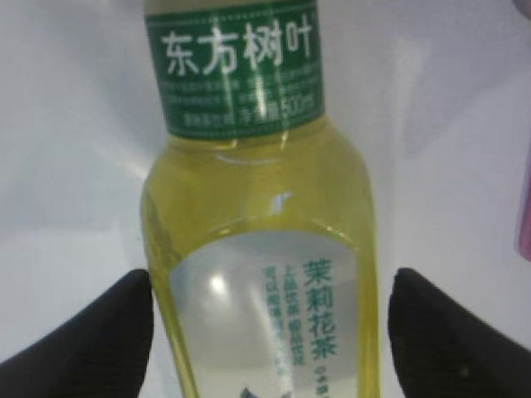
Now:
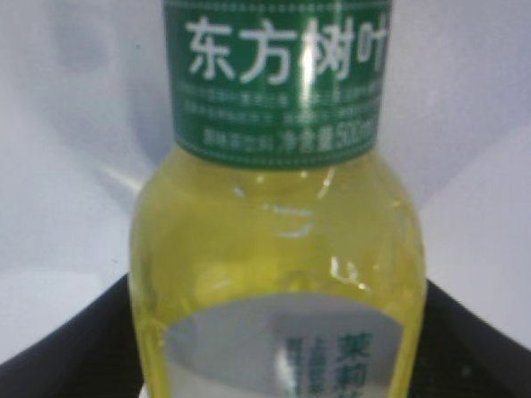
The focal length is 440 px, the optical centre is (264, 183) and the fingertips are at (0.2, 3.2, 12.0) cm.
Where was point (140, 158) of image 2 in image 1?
[144, 153]
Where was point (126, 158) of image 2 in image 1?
[135, 149]
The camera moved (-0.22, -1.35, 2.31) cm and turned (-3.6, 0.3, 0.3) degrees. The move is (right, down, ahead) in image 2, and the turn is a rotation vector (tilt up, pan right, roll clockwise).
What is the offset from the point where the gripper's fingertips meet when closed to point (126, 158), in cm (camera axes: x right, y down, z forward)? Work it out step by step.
Match in image 1: (135, 149)
Lens distortion: small
Without the rotation = (135, 149) rotated by (3.6, -0.3, -0.3) degrees = (131, 122)
Parallax in y = 122 − 158 = -36 px
Pixels from centre = 122 − 183 = -61 px
Depth = (focal length × move down − pixels from centre × move ahead) ÷ parallax = (440 × (-1.35) − (-61) × 2.31) ÷ (-36) = (-594 − (-140.91)) ÷ (-36) = -453.09 ÷ (-36) = 12.6 cm
Right of the camera = (x − centre x) × depth ÷ focal length = (126 − 264) × 12.6 ÷ 440 = -4.0 cm
Down from the camera = (y − centre y) × depth ÷ focal length = (158 − 183) × 12.6 ÷ 440 = -0.7 cm
From the fingertips = (right, down, depth) − fingertips = (-4.0, -0.7, 12.6) − (0.2, 3.2, 12.0) = (-4.2, -3.9, 0.6) cm
Between the fingers? no
